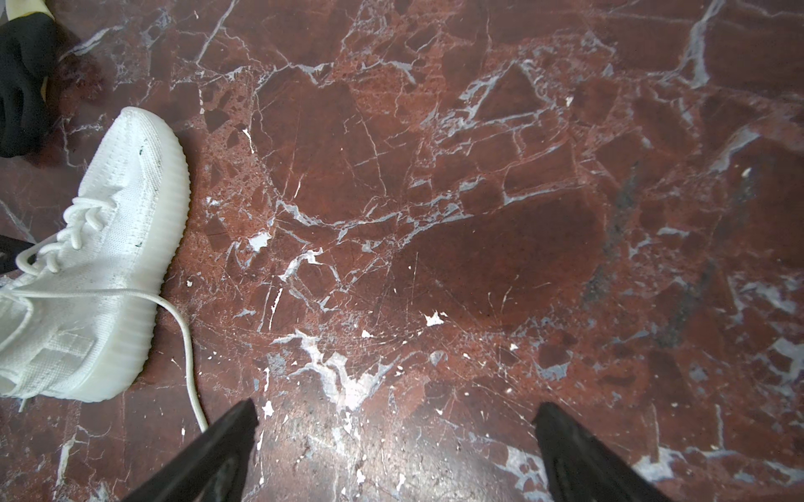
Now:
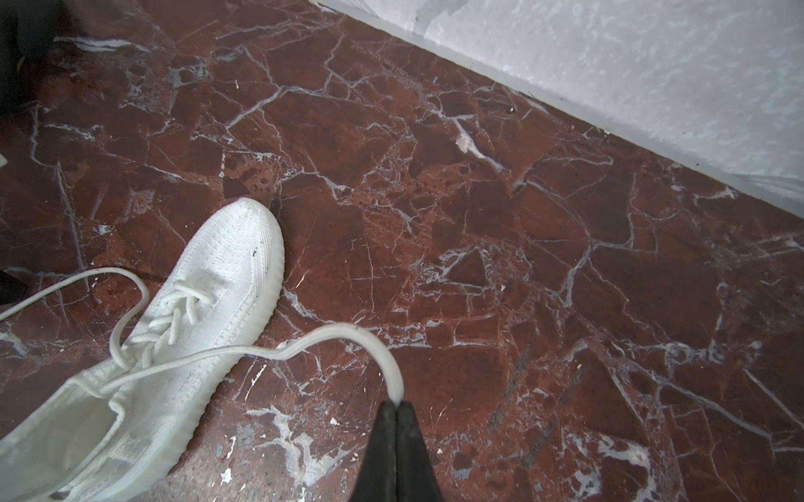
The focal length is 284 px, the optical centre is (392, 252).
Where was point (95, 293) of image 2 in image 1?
hidden
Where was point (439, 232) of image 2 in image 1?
[452, 65]
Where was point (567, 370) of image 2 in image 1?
[721, 184]
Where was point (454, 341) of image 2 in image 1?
[505, 199]
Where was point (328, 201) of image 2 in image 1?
[308, 89]
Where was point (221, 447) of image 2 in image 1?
[257, 381]
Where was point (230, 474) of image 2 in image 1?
[272, 406]
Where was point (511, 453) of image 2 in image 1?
[635, 331]
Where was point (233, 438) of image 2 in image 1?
[266, 370]
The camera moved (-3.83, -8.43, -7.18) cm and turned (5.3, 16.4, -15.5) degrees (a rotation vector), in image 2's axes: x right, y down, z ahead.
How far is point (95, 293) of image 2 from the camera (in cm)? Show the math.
In image 1: hidden, so can't triangulate
Depth ≈ 26.7 cm
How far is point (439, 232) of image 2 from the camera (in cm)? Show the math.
In image 1: (452, 65)
Lens distortion: small, but non-square pixels can throw off triangulation
Depth ≈ 31.0 cm
